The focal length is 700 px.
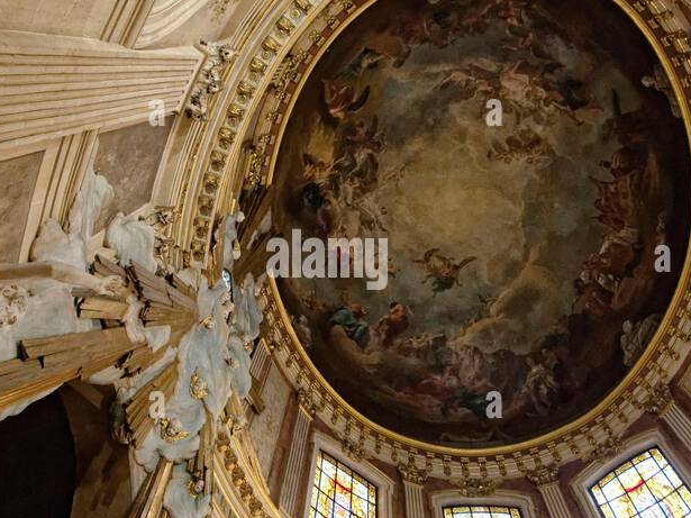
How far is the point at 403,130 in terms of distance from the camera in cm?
1552

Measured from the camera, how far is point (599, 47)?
1397 centimetres

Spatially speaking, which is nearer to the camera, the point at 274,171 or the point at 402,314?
the point at 274,171

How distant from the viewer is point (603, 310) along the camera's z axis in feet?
50.5

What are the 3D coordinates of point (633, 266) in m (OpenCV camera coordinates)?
(6.07, 0.21, 15.04)

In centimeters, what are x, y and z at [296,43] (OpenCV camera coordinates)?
(-63, -267, 901)

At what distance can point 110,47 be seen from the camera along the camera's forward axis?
5.30 metres

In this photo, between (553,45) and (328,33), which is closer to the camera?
(328,33)

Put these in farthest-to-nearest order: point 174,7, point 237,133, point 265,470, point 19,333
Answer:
point 265,470 → point 237,133 → point 174,7 → point 19,333

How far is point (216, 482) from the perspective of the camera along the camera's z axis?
336 inches

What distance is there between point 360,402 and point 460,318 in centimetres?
329

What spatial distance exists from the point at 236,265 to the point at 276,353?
2.75 meters

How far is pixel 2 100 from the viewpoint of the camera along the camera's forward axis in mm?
4420

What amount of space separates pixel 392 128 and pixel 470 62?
6.75ft

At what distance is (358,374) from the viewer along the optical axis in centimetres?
1502

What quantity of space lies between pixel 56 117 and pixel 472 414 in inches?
482

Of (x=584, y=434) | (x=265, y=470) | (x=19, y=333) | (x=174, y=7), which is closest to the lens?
(x=19, y=333)

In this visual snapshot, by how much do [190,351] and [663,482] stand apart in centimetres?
944

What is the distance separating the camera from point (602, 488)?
13.4 meters

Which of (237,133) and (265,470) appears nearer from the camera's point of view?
(237,133)

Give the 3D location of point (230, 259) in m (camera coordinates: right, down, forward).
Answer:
(-1.61, 0.02, 9.75)

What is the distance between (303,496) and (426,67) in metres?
8.92

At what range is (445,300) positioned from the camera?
53.2 ft
